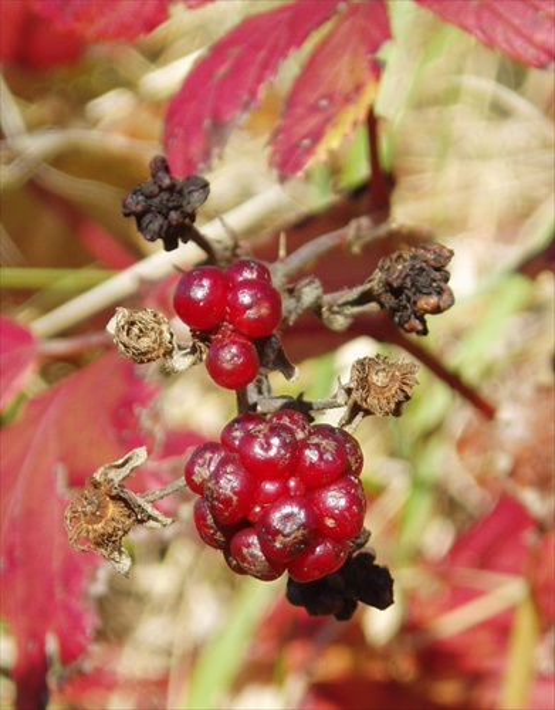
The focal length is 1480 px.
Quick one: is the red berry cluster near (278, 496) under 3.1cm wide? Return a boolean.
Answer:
True
